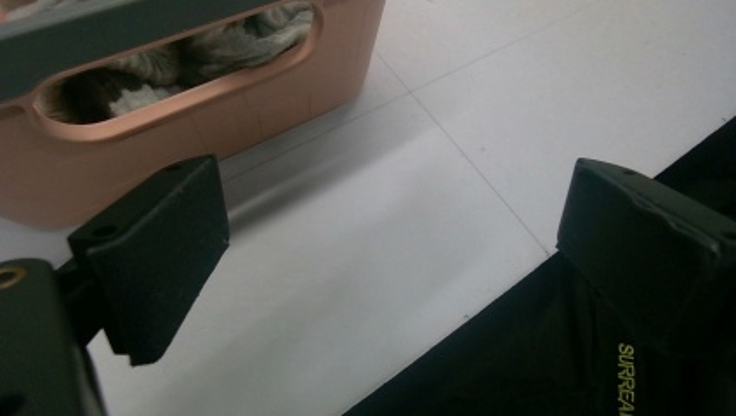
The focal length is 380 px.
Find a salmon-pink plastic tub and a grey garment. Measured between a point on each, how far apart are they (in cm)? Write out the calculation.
Salmon-pink plastic tub: at (72, 165), depth: about 12.0 cm
Grey garment: at (236, 47), depth: about 11.7 cm
Gap across the image: about 6.6 cm
Depth gap = 12.0 - 11.7 = 0.3 cm
Straight-line distance = sqrt(gap across the image^2 + depth gap^2) = sqrt(6.6^2 + 0.3^2) = 6.6 cm
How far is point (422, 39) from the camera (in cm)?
21.8
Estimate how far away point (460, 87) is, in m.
0.20
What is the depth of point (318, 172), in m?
0.17
